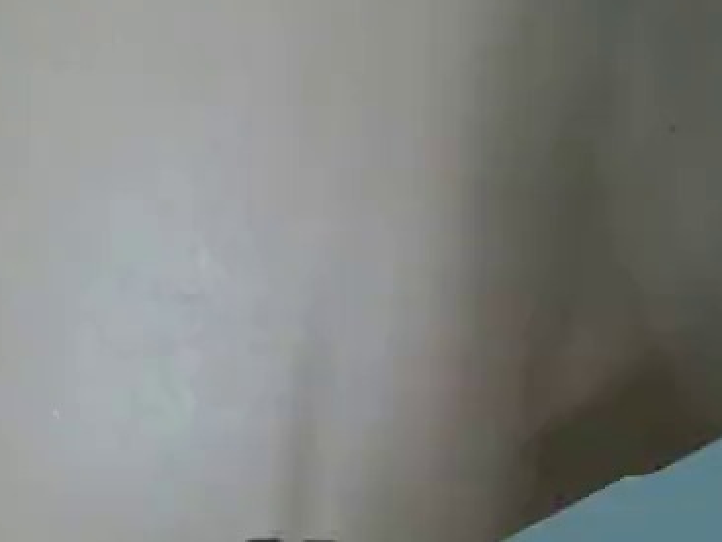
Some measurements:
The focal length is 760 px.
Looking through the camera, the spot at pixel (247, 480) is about 0.585 metres away.
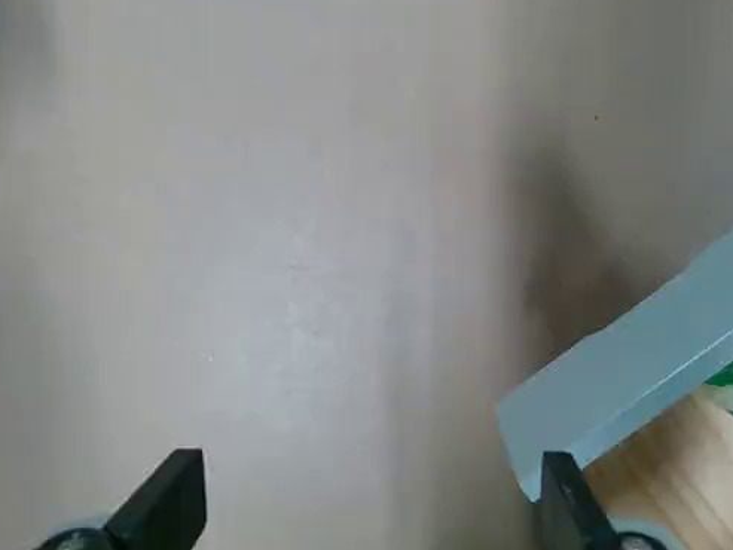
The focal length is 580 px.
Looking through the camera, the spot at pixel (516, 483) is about 0.669 metres away.
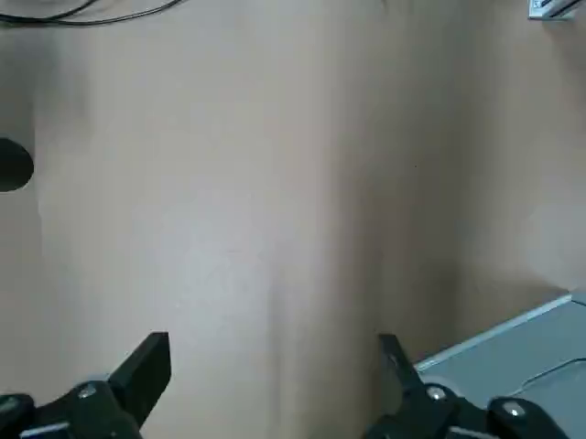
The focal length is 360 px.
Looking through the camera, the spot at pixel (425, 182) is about 0.642 metres away.
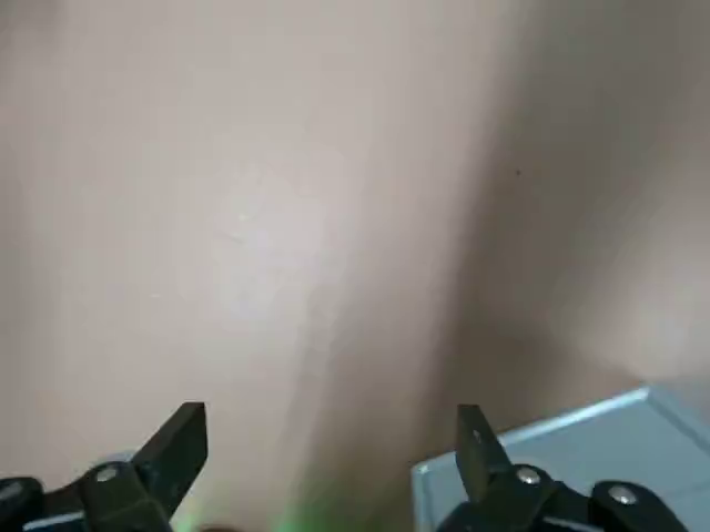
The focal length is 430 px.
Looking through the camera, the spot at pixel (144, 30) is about 0.513 metres away.
